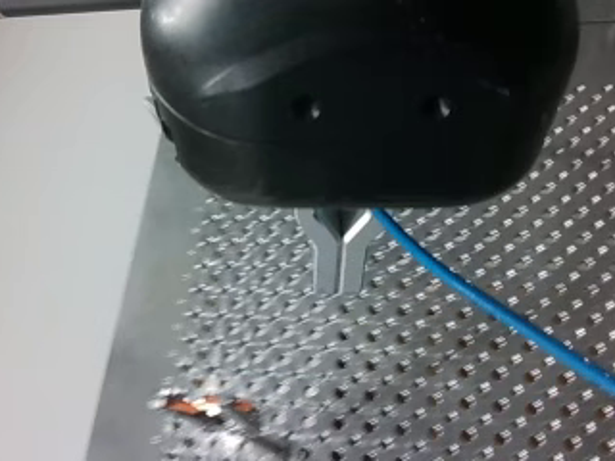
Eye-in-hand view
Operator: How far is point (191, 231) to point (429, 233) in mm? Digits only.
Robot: 183
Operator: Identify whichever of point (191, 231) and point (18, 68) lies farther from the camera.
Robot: point (18, 68)
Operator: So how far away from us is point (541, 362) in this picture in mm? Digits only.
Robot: 378
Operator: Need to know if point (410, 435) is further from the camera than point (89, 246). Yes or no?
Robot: No.
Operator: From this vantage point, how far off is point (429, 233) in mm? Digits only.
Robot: 430
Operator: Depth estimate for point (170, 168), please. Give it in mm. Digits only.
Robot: 492
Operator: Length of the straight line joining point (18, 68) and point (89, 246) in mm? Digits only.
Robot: 251
